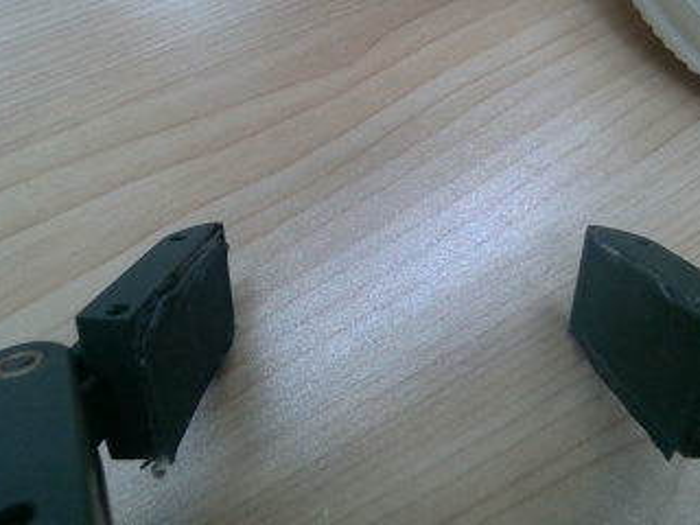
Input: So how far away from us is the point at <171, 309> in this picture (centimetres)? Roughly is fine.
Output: 7 cm
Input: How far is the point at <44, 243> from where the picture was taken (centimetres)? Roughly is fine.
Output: 12 cm
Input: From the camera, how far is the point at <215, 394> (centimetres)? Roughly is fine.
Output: 10 cm
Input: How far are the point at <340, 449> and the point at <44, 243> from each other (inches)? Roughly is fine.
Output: 3 in
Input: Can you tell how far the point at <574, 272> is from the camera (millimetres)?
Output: 112 mm
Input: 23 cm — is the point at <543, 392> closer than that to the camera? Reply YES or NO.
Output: YES
